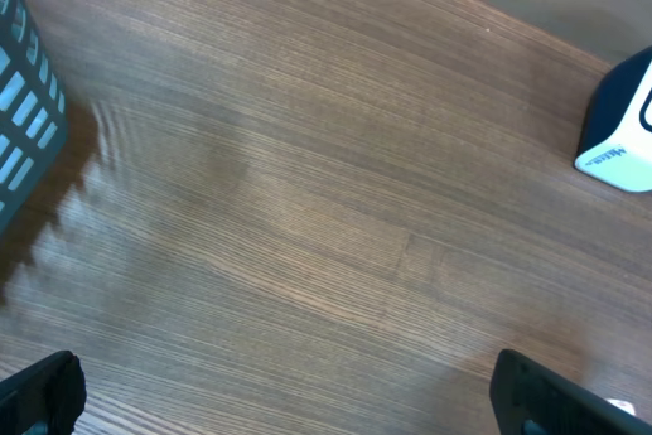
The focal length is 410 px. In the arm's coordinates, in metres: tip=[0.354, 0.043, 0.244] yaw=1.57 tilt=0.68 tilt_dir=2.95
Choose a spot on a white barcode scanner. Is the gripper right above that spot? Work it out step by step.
White barcode scanner: at (636, 134)
Spot straight below the gripper: (238, 329)
Gap right in the image ≈ 0.352 m
Gap up in the image ≈ 0.177 m
Image right, in the arm's axes = (cos(yaw), sin(yaw)) = (cos(1.57), sin(1.57)) = (0.001, 1.000)
Image up, in the arm's axes = (-sin(yaw), cos(yaw)) = (-1.000, 0.001)
Move = gap right * image right + gap up * image up = 0.352 * (0.001, 1.000) + 0.177 * (-1.000, 0.001) = (-0.177, 0.352) m
New position = tip + move = (0.354, 0.043) + (-0.177, 0.352) = (0.177, 0.395) m
Distance to move = sqrt((-0.177)^2 + 0.352^2) = 0.394 m
Lined up (within 0.02 m)? 0.394 >= 0.02, so no
